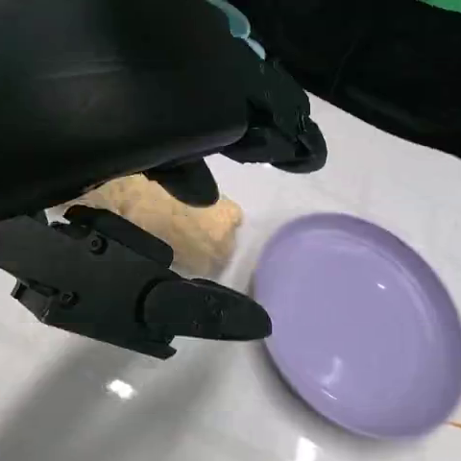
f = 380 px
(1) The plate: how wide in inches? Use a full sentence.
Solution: The true width of the plate is 7.7 inches.
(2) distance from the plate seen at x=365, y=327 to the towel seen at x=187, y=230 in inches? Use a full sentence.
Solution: The distance separating the plate and the towel is roughly 6.9 inches.
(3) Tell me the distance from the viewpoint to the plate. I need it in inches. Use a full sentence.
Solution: In this image, the depth of the plate is roughly 13.1 inches.
